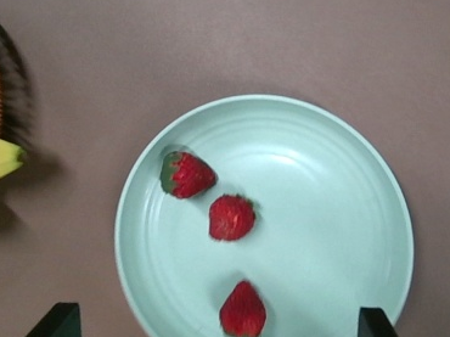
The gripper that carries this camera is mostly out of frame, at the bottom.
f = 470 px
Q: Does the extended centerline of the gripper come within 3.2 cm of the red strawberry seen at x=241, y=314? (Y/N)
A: N.
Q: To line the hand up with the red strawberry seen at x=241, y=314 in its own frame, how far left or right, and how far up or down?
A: Right: 0.5 cm and down: 5.6 cm.
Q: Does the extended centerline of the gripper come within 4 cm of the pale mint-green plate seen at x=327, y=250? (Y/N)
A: N.
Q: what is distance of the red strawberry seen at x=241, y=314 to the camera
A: 31.2 cm.
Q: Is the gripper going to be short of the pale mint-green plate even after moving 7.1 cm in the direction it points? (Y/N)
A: Y.
